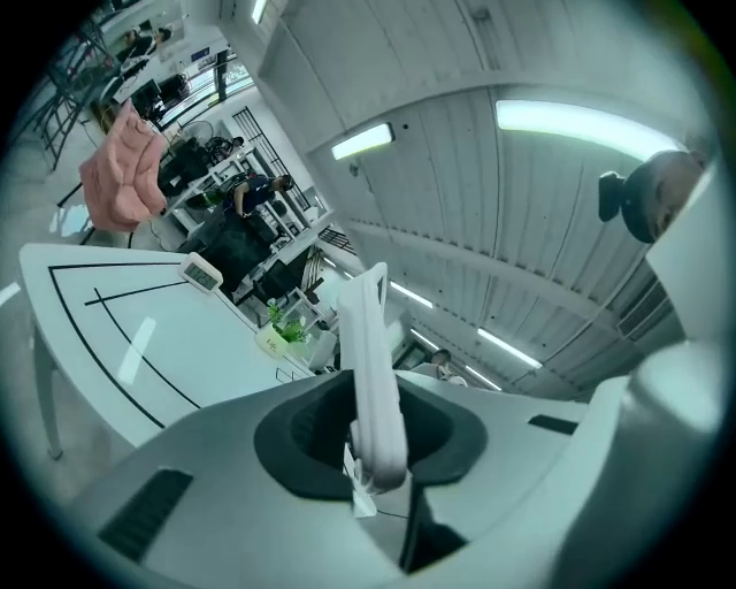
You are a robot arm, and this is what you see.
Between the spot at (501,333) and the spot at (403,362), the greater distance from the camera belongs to the spot at (403,362).
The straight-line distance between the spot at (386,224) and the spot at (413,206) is 0.94 m.
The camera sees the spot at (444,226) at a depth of 2.28 m.
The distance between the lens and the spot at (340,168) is 2.83 m.
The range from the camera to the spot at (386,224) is 3.32 m.
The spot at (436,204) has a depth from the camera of 2.09 m.
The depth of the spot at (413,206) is 2.43 m.
